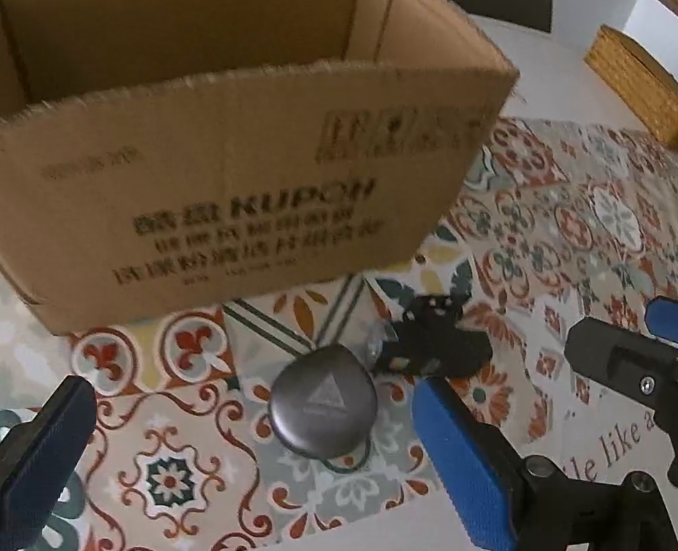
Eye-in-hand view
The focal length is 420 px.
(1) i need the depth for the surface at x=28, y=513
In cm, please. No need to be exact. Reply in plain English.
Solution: The distance between the lens and the surface at x=28, y=513 is 6 cm.
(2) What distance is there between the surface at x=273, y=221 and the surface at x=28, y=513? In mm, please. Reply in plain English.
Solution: The distance of the surface at x=273, y=221 from the surface at x=28, y=513 is about 146 mm.
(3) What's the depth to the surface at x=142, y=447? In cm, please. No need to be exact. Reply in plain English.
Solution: The camera is separated from the surface at x=142, y=447 by 18 cm.
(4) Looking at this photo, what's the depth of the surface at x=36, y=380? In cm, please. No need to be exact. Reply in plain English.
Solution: The range from the camera to the surface at x=36, y=380 is 18 cm.
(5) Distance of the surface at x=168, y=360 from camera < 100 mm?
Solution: No
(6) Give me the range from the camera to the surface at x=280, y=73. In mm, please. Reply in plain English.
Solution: The distance between the lens and the surface at x=280, y=73 is 115 mm.
